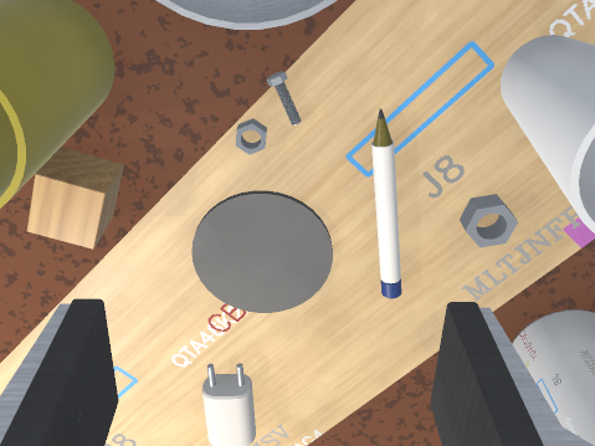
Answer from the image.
1. Lateral shift needed to align the end effector with the nut at pixel (247,145) (mm)?
18 millimeters to the left
2. Teleop check — nudging the hand 100 millimeters forward, would it still be short of the nut at pixel (493,230)?
yes
3. Lateral offset, tool tip to the marker (mm)?
60 millimeters to the right
4. Lateral shift needed to align the end effector with the bolt (mm)?
3 millimeters to the right
5. What's the left-right separation from the fingertips to the block at pixel (75,198) (mm)?
106 millimeters to the left
6. Give the depth of the coaster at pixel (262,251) relative to the camera. Use mm.
350 millimeters
7. Would a 94 millimeters advance of the TCP along its approach vector fall short of the nut at pixel (247,145)?
yes
